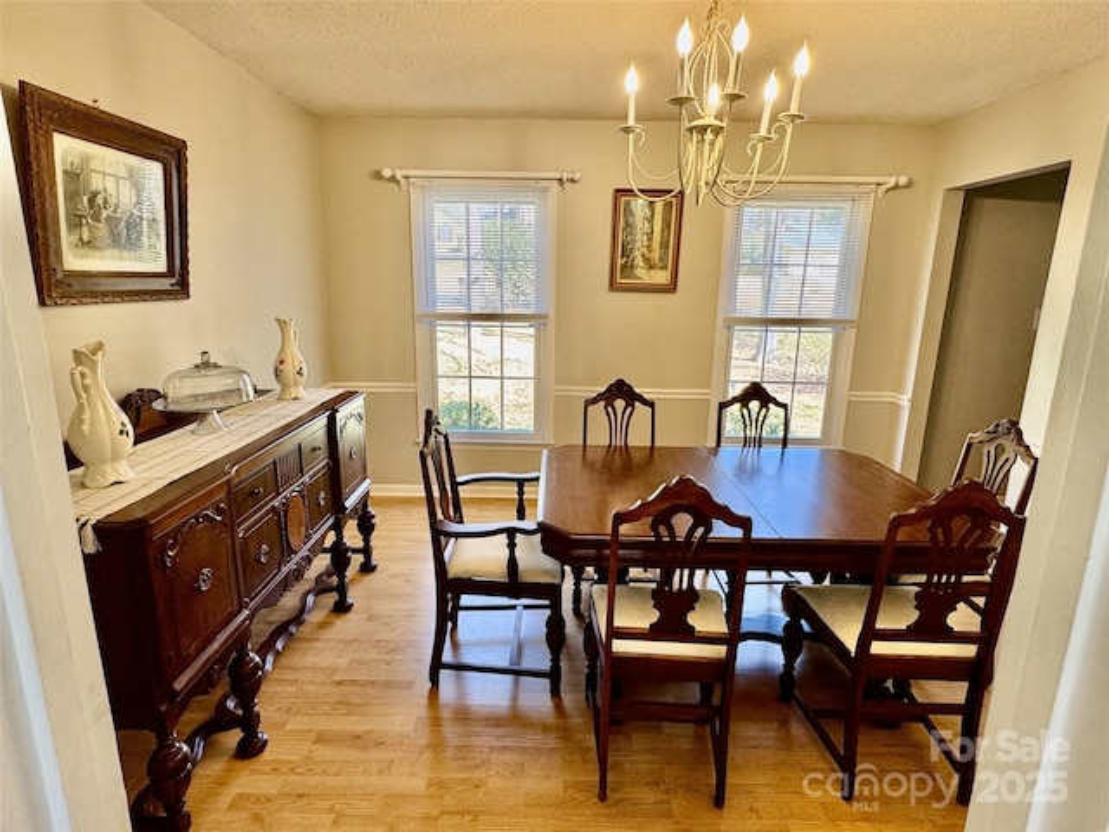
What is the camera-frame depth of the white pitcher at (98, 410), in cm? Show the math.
Opposite edges: (72, 349), (118, 483)
Physical span across the view ≈ 35.7 cm
Span in the image = √((118 - 72)² + (483 - 349)²) = 142 px
Focal length ≈ 580 px
Distance from the camera = focal length · physical span / span in the image = 580 · 35.7 / 142 = 145.8 cm
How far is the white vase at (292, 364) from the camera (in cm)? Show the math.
Opposite edges: (290, 318), (290, 400)
Physical span across the view ≈ 36.5 cm
Span in the image = 400 - 318 = 82 px
Distance from the camera = focal length · physical span / span in the image = 580 · 36.5 / 82 = 258.2 cm
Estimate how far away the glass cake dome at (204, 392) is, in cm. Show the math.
Opposite edges: (153, 407), (254, 387)
Physical span across the view ≈ 36.7 cm
Span in the image = √((254 - 153)² + (407 - 387)²) = 103 px
Distance from the camera = focal length · physical span / span in the image = 580 · 36.7 / 103 = 206.7 cm
